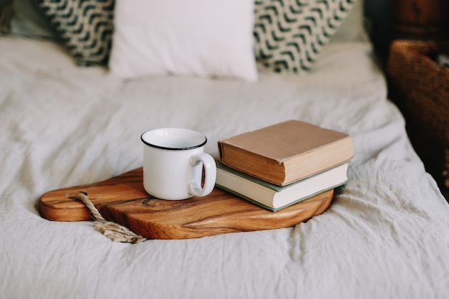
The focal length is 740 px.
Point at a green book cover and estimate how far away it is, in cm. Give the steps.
Position in the image: (273, 191)
Edge pixels: (219, 187), (346, 181)
Size in pixels = √((346 − 219)² + (187 − 181)²) = 127 px
Physical size ≈ 16.8 cm
Depth = focal length × physical size ÷ size in pixels = 740 × 16.8 ÷ 127 = 97.9 cm
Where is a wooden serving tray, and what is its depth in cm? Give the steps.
Position in the image: (173, 214)
Edge pixels: (39, 201), (321, 212)
Size in pixels = √((321 − 39)² + (212 − 201)²) = 282 px
Physical size ≈ 36.2 cm
Depth = focal length × physical size ÷ size in pixels = 740 × 36.2 ÷ 282 = 95.0 cm
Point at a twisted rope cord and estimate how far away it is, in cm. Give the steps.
Position in the image: (107, 225)
Edge pixels: (74, 196), (134, 243)
Size in pixels = √((134 − 74)² + (243 − 196)²) = 76 px
Physical size ≈ 9.6 cm
Depth = focal length × physical size ÷ size in pixels = 740 × 9.6 ÷ 76 = 93.5 cm
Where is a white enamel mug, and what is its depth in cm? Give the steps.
Position in the image: (176, 163)
Edge pixels: (145, 132), (206, 194)
Size in pixels = √((206 − 145)² + (194 − 132)²) = 87 px
Physical size ≈ 11.2 cm
Depth = focal length × physical size ÷ size in pixels = 740 × 11.2 ÷ 87 = 95.3 cm
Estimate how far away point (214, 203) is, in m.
0.959
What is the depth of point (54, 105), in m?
1.315
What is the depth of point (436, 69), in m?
1.300
